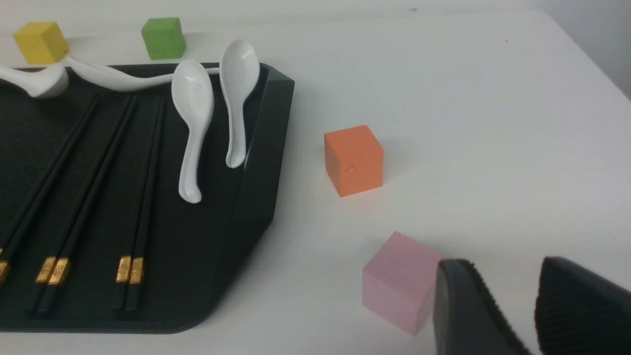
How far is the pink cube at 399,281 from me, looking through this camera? The depth is 24.0 centimetres.
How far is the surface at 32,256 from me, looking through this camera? The depth is 30.0 centimetres.
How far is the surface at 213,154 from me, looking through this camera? The depth is 37.8 centimetres.
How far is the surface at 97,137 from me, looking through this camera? The depth is 39.9 centimetres.
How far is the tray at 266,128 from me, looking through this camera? The depth is 35.1 centimetres.
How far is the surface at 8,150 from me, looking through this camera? The depth is 39.7 centimetres.
